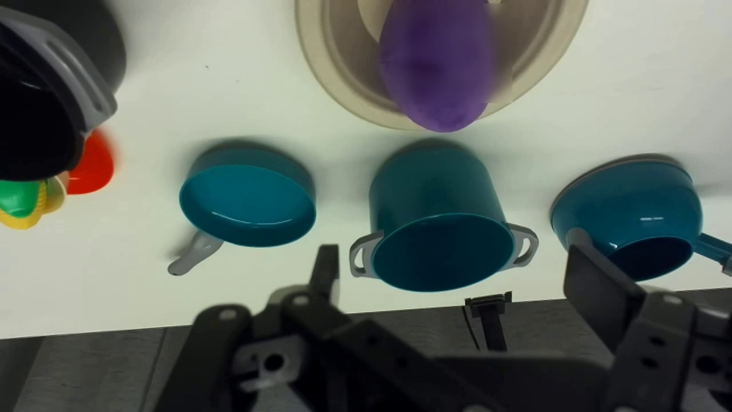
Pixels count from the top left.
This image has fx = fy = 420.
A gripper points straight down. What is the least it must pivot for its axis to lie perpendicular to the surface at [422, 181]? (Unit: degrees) approx. 88°
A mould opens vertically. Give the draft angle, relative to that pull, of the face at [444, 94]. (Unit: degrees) approx. 71°
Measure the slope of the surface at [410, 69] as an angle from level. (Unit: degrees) approx. 45°
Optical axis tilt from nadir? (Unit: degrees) approx. 50°
